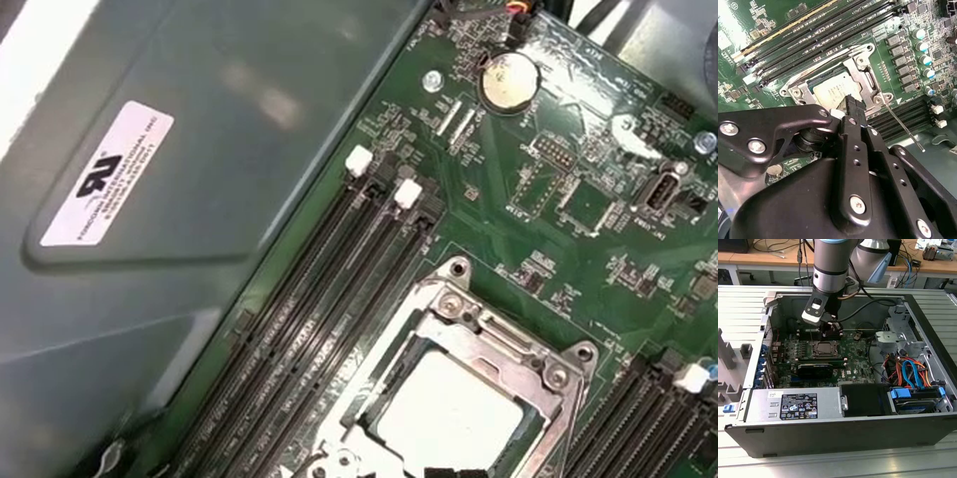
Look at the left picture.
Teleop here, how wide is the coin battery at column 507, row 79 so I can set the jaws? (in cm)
2.2 cm

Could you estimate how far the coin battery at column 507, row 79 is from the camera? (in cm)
19.9 cm

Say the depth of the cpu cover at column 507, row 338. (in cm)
20.1 cm

